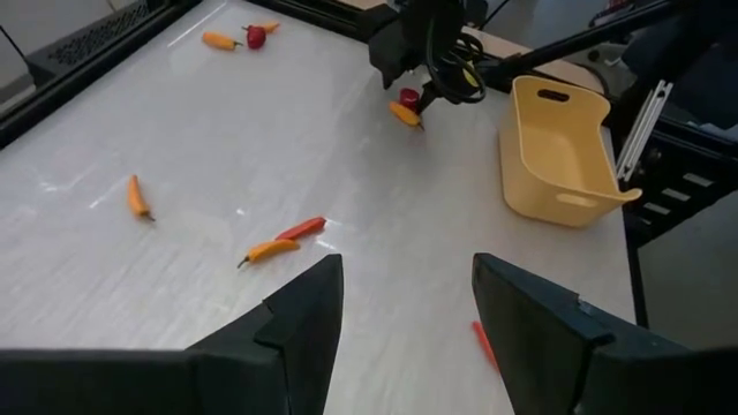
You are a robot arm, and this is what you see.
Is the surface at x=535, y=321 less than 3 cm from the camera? No
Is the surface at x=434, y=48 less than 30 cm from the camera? No
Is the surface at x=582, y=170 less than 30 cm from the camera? No
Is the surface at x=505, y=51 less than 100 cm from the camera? Yes
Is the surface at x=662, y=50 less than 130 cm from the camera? Yes
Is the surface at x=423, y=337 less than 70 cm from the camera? Yes
